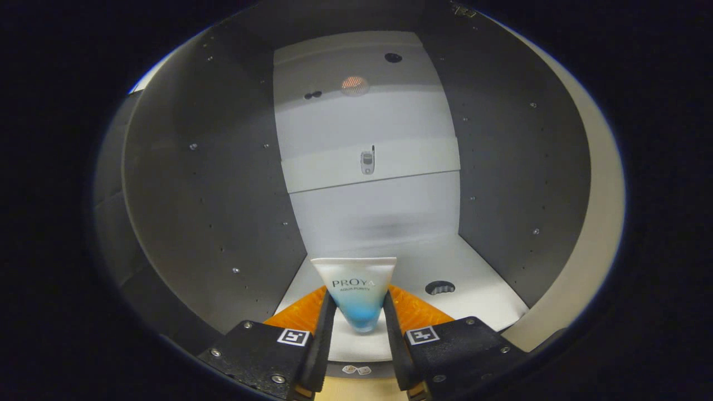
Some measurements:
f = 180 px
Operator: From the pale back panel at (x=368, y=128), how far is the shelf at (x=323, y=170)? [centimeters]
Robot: Roughly 12.1 cm.
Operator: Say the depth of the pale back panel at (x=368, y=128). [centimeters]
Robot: Roughly 30.2 cm.
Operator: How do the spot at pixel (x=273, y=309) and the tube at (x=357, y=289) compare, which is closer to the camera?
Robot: The tube at (x=357, y=289).
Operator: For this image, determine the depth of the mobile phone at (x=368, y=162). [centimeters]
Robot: Roughly 32.2 cm.
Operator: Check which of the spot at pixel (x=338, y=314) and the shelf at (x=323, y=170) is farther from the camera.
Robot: The shelf at (x=323, y=170).
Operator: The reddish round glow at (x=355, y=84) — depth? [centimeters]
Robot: Roughly 27.3 cm.
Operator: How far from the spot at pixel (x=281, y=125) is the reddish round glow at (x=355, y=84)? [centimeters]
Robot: Roughly 16.9 cm.
